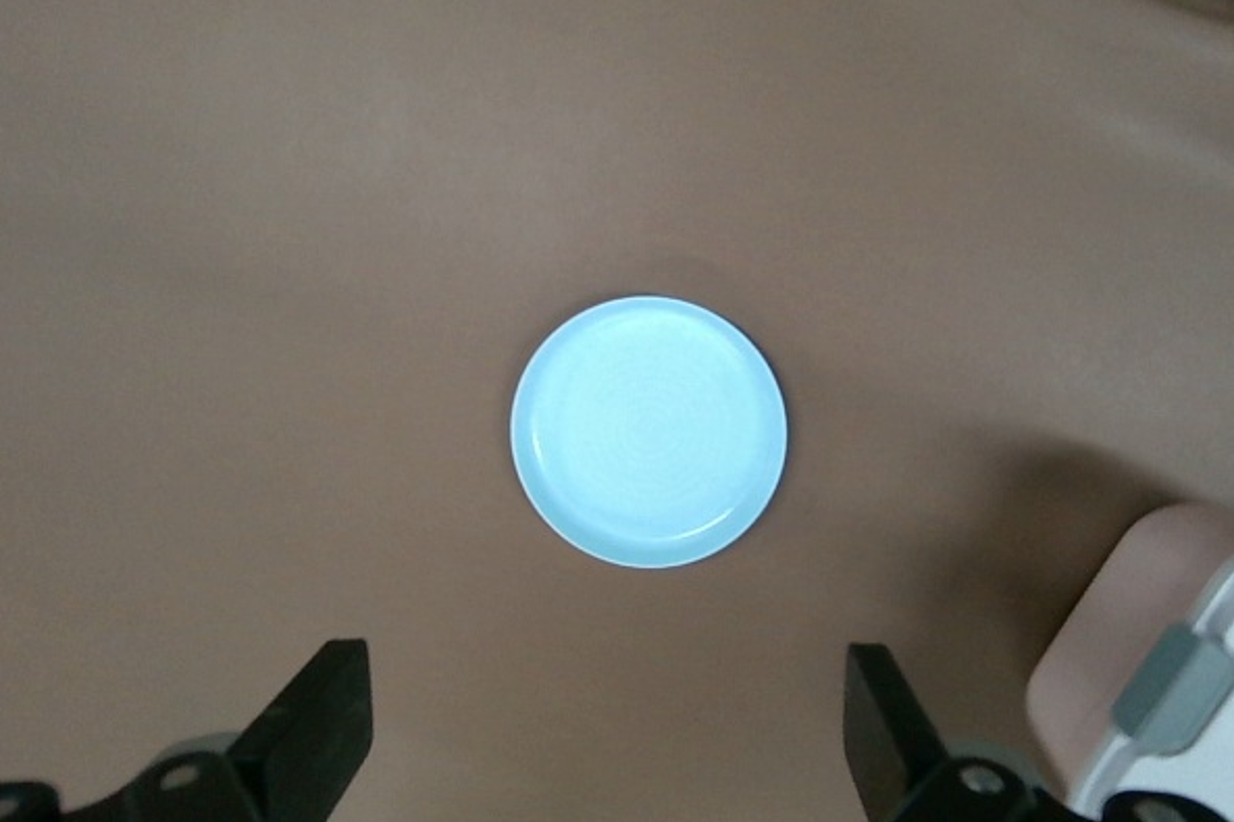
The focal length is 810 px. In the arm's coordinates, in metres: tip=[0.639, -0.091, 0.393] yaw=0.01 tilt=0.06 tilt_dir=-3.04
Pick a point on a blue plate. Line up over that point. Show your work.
Blue plate: at (648, 429)
Going straight down, the gripper lands at: (676, 420)
Offset right in the image ≈ -0.020 m
Offset up in the image ≈ -0.006 m
Image right, in the arm's axes = (cos(yaw), sin(yaw)) = (cos(0.01), sin(0.01)) = (1.000, 0.010)
Image up, in the arm's axes = (-sin(yaw), cos(yaw)) = (-0.010, 1.000)
Move = offset right × image right + offset up × image up = -0.020 × (1.000, 0.010) + (-0.006) × (-0.010, 1.000) = (-0.020, -0.006) m
Target = tip + move = (0.639, -0.091) + (-0.020, -0.006) = (0.619, -0.097) m
Distance to move = √((-0.020)² + (-0.006)²) = 0.021 m
Lined up before the move (within 0.02 m)? 0.021 ≥ 0.02, so no
